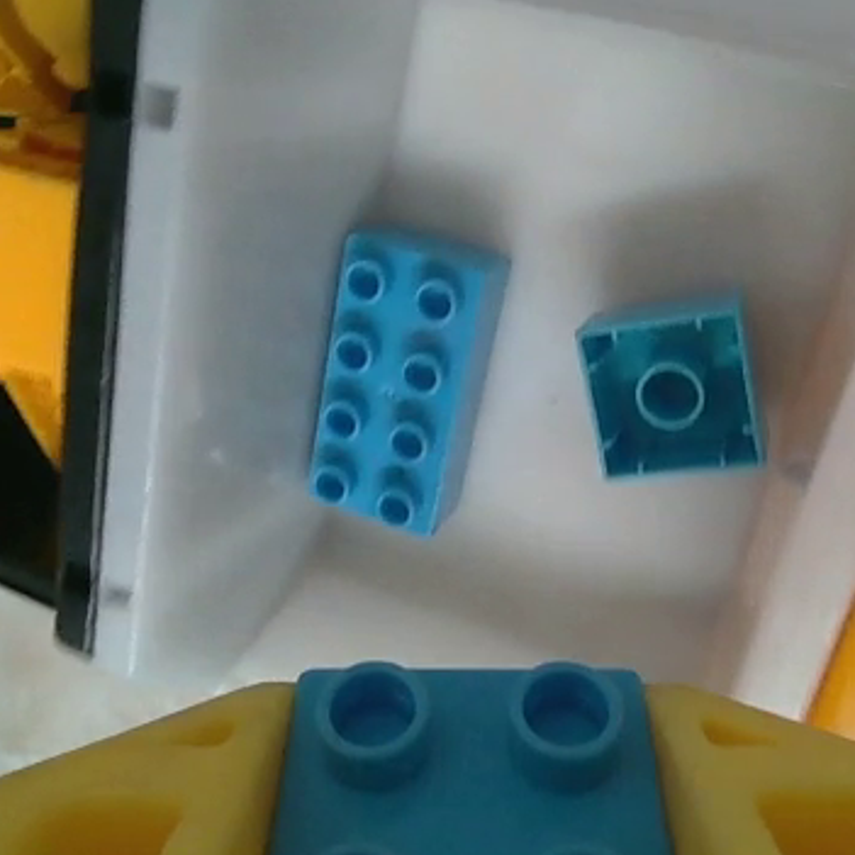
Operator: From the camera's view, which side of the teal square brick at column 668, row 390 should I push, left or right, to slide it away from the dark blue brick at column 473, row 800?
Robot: left
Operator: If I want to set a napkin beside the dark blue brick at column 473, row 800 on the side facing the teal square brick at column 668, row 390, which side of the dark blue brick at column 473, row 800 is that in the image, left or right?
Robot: right
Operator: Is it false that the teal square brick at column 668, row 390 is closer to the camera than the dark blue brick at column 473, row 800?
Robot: yes
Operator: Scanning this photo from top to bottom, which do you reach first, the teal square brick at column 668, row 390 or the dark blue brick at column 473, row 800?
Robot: the teal square brick
